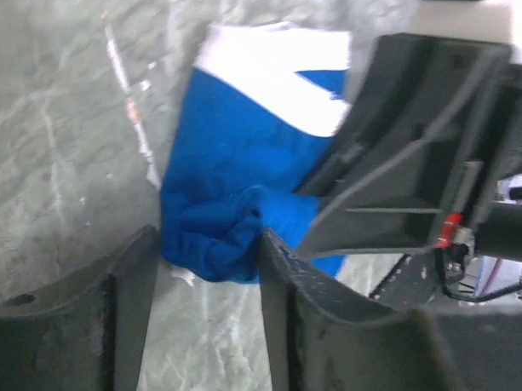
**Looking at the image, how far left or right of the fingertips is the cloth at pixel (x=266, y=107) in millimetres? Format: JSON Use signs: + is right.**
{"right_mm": 27}

